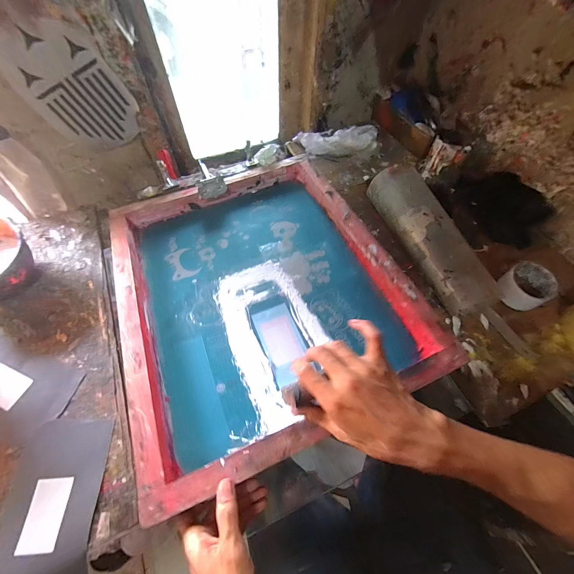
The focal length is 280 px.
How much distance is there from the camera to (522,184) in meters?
0.63

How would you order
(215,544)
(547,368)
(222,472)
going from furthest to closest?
1. (547,368)
2. (222,472)
3. (215,544)

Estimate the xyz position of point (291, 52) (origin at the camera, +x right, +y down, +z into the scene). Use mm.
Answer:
(10, -575, 683)

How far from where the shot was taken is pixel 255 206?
635 millimetres

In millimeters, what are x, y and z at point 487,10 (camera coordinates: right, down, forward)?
(418, -577, 582)

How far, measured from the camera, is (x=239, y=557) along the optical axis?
0.893 ft

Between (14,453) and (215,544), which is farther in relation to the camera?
(14,453)

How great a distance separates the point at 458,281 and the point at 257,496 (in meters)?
0.46

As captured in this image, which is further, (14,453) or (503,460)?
(14,453)

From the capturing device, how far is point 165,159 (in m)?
0.67

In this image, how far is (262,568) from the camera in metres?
0.46

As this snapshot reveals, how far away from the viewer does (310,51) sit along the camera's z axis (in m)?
0.66

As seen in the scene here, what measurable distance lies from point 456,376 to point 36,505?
2.146 feet

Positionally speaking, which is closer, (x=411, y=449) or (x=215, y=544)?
(x=411, y=449)

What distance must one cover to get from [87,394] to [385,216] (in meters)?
0.65

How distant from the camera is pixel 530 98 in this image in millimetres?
565

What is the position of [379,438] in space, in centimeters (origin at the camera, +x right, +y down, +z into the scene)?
(8.6, 14.0, 25.9)

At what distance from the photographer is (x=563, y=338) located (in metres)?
0.49

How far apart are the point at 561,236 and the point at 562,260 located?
0.06 metres

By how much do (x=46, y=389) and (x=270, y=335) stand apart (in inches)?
14.74

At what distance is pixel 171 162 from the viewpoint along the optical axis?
0.69 metres

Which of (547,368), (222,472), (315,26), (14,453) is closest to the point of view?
(222,472)

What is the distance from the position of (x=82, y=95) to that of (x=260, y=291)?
0.50 m
